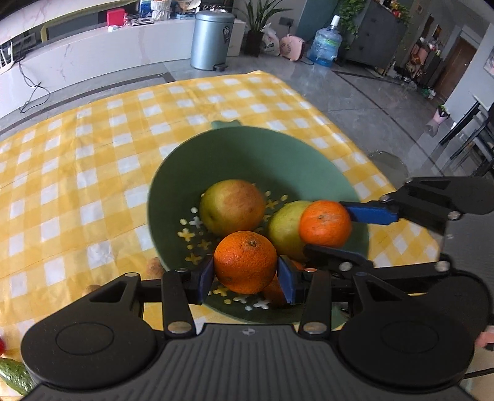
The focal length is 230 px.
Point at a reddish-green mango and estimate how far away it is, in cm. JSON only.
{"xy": [232, 207], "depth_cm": 20.3}
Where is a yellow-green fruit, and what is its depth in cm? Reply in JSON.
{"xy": [284, 228], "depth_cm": 21.1}
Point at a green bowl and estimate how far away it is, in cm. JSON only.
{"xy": [247, 148], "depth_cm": 24.8}
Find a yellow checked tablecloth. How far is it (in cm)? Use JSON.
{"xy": [93, 139], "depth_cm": 28.2}
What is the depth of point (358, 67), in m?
2.361
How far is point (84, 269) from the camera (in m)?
0.187
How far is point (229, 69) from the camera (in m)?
1.361
